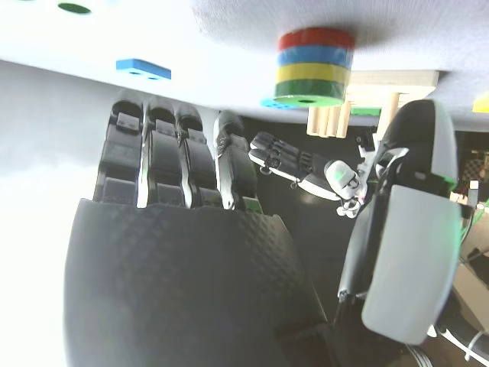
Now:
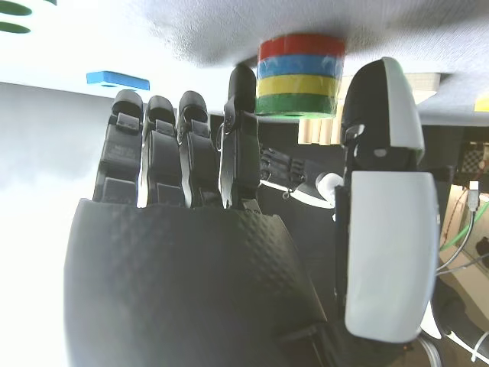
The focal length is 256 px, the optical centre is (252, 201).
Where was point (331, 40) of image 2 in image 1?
[344, 35]
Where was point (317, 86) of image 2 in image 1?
[330, 73]
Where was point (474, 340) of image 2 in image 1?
[468, 339]
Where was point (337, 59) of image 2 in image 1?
[347, 51]
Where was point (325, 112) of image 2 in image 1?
[336, 97]
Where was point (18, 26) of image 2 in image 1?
[80, 7]
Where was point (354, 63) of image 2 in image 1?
[362, 57]
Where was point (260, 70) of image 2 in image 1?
[280, 59]
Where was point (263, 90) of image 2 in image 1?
[282, 77]
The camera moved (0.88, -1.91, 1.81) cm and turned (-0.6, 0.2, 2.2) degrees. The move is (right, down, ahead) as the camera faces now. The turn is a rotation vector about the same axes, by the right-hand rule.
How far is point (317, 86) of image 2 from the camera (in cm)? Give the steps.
Same point in image 1: (330, 73)
Lens distortion: small
With the camera's turn undone = (330, 73) rotated by (0.6, -0.2, -2.2) degrees = (324, 67)
Disparity in y = 67 - 86 = -19 px
Pixels from centre = 67 - 201 = -134 px
Depth = (focal length × move down - pixels from centre × move ahead) / disparity = (256 × (-1.91) - (-134) × 1.81) / (-19) = (-488.96 - (-242.54)) / (-19) = -246.42 / (-19) = 13.0 cm
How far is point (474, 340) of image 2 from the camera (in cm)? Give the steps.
Same point in image 1: (468, 339)
Lens distortion: too large to triangulate
Depth by eye ≈ 48.6 cm
